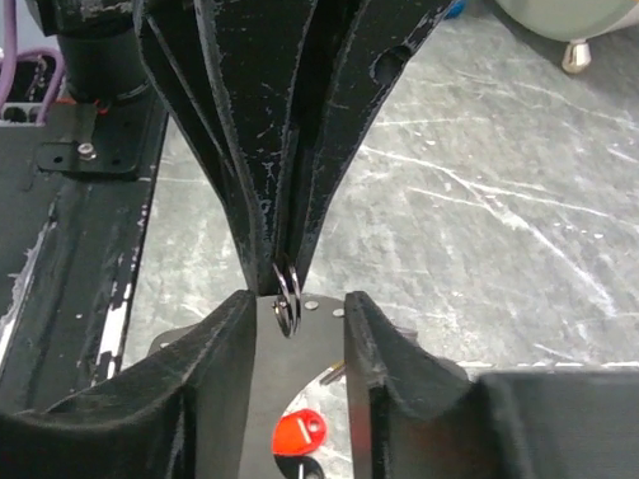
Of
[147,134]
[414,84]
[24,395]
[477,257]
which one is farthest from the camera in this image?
[414,84]

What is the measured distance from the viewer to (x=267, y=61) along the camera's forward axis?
0.10 m

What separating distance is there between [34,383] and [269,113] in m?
0.26

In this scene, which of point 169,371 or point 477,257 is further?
point 477,257

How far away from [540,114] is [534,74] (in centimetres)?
6.0

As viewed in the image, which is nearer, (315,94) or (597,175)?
(315,94)

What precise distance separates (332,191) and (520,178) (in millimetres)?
341

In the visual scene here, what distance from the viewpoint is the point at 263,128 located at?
0.360 feet

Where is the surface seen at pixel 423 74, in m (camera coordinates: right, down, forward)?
(0.095, -0.151, 0.502)

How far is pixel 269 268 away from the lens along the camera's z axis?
0.468ft

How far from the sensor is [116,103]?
42.5cm

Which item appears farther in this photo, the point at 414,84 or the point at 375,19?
the point at 414,84

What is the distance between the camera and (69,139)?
402mm

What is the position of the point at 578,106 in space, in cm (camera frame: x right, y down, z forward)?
(23.4, -12.0, 49.4)

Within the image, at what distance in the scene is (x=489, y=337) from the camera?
1.131 feet

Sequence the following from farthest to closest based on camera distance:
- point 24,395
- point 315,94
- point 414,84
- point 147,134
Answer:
point 414,84, point 147,134, point 24,395, point 315,94

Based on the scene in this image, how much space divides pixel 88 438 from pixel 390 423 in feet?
0.12

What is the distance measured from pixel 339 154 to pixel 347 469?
0.22 meters

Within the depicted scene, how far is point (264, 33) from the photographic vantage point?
0.298 ft

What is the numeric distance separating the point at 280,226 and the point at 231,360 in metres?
0.03

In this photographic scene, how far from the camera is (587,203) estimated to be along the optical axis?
0.42 metres

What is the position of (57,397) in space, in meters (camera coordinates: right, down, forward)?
(-0.142, 0.085, 0.299)

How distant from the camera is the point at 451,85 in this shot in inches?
19.51
